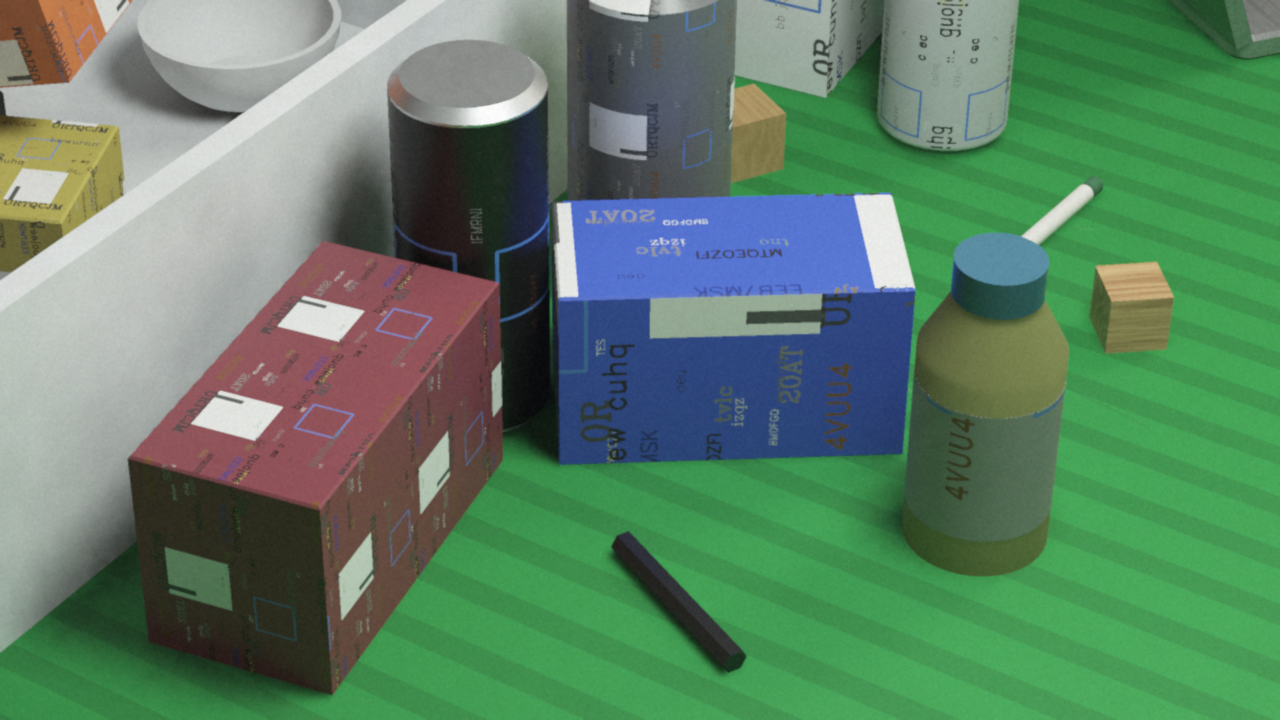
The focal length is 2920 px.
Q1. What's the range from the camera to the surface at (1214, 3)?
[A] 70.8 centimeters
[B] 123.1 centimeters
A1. B

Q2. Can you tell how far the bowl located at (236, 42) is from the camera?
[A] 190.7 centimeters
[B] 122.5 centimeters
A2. B

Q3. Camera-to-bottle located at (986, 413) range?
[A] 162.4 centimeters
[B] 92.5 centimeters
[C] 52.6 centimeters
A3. B

